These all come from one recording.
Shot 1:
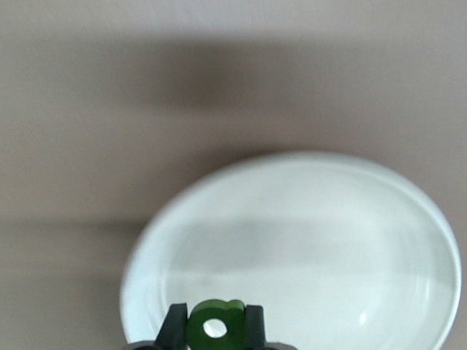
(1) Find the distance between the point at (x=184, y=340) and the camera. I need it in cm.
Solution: 15.0 cm.
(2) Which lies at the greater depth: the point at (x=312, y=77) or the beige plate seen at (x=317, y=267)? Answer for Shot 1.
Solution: The beige plate seen at (x=317, y=267).
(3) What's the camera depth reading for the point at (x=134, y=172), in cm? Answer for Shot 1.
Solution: 20.5 cm.
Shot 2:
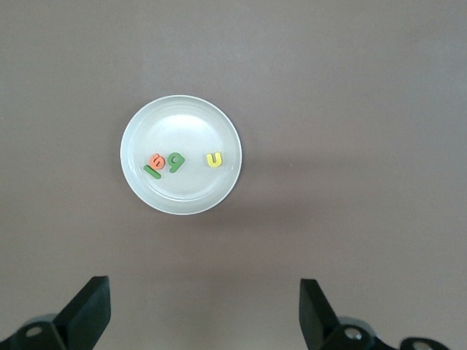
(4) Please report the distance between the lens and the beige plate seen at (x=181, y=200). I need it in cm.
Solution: 55.2 cm.
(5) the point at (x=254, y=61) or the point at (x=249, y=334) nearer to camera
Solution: The point at (x=254, y=61).
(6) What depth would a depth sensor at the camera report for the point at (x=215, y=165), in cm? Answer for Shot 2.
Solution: 54.0 cm.
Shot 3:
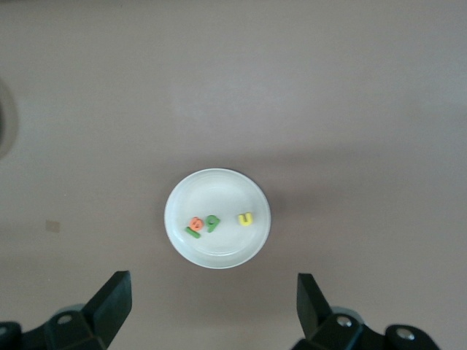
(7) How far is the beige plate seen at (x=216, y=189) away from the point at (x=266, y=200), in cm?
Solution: 9.7 cm.
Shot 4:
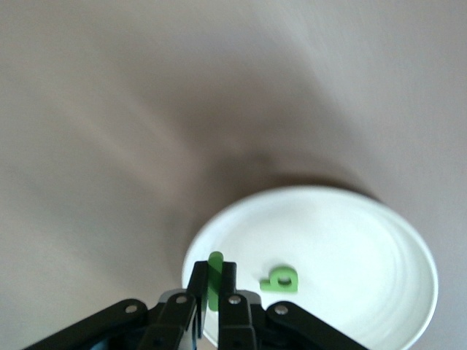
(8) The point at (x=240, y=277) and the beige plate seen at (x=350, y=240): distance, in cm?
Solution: 9.8 cm.
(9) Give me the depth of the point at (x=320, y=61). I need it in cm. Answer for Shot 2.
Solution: 51.6 cm.
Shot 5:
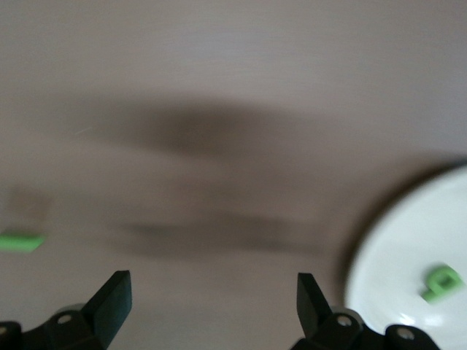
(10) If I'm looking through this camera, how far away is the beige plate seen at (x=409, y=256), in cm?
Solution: 22.3 cm.
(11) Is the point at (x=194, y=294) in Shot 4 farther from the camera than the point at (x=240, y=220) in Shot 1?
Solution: No.
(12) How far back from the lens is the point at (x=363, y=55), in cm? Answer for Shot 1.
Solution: 18.6 cm.
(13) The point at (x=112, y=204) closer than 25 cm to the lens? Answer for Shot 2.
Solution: No.
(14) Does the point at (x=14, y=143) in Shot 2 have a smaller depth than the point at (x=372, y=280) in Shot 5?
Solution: No.
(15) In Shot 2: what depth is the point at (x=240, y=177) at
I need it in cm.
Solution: 55.4 cm.
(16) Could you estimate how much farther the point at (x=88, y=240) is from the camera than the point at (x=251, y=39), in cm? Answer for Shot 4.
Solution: 8.1 cm.
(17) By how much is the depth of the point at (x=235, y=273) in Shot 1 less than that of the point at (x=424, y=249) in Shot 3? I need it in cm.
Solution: 31.7 cm.
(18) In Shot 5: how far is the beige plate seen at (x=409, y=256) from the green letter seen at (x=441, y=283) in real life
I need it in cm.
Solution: 4.0 cm.
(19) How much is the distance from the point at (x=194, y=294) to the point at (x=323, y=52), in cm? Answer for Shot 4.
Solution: 16.0 cm.
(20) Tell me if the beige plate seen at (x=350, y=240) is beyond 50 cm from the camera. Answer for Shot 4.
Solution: No.
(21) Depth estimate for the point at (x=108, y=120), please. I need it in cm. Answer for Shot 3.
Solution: 53.0 cm.
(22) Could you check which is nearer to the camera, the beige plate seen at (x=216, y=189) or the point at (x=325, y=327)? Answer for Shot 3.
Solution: The point at (x=325, y=327).
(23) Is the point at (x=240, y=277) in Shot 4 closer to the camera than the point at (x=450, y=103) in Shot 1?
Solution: No.
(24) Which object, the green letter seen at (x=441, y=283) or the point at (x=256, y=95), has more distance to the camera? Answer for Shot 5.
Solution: The green letter seen at (x=441, y=283).
